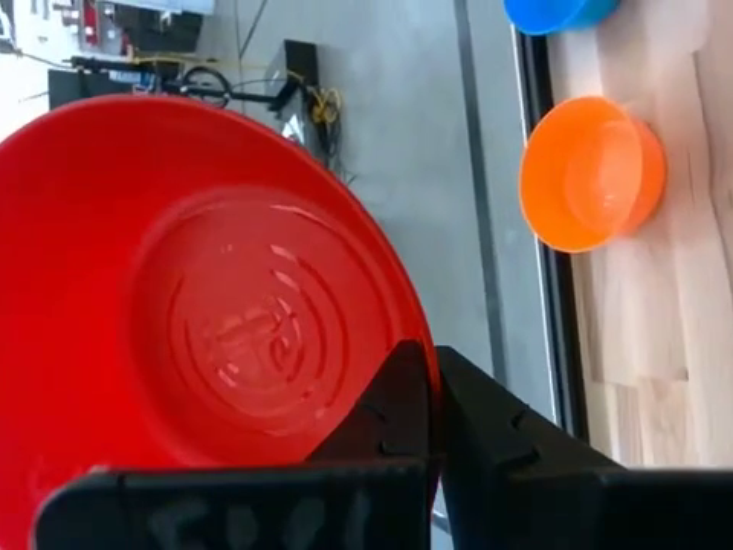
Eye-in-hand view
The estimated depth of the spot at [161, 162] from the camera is 121mm.
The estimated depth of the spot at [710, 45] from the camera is 323mm.
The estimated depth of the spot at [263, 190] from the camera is 125mm.
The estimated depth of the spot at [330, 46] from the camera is 3022mm.
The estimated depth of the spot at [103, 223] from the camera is 130mm.
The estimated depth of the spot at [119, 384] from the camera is 143mm.
